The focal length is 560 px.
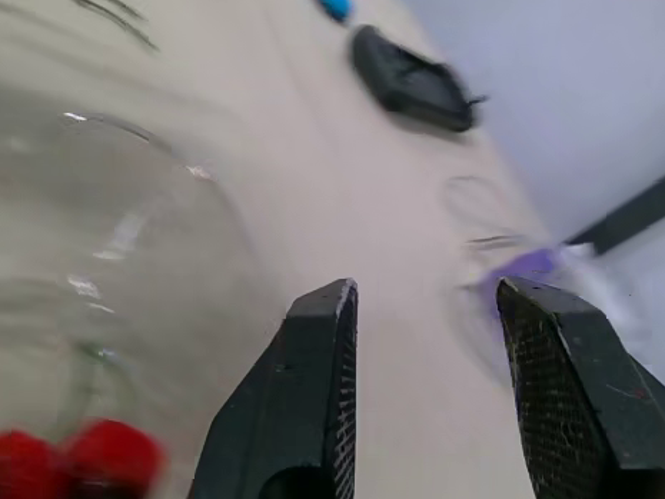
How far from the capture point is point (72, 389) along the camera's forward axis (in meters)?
0.20

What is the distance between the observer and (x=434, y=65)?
644mm

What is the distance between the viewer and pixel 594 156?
81.2cm

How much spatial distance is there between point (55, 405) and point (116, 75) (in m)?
0.19

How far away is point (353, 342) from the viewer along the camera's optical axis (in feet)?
0.30

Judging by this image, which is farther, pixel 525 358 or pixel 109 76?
pixel 109 76

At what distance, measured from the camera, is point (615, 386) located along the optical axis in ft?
0.20

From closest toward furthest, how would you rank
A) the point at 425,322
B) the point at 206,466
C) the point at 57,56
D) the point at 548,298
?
the point at 206,466
the point at 548,298
the point at 57,56
the point at 425,322

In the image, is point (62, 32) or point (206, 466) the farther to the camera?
point (62, 32)

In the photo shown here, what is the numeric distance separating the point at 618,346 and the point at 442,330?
31.7cm

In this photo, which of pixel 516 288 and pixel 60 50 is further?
pixel 60 50

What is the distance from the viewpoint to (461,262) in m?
0.46

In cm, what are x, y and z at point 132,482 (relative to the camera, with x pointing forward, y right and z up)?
(17.4, -6.0, -7.1)

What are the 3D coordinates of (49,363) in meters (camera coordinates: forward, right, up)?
(0.199, -0.097, -0.039)

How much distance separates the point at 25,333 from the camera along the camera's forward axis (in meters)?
0.20

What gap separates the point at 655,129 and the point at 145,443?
2.681ft

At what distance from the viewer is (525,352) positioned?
3.34 inches

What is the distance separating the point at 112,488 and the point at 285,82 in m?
0.34

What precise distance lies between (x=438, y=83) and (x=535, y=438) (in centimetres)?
60.0

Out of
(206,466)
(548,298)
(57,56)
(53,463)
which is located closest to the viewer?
(206,466)

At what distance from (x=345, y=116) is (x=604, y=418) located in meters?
0.44

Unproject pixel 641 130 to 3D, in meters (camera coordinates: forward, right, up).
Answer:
(0.776, 0.448, 0.173)

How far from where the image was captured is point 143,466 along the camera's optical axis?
0.588 feet
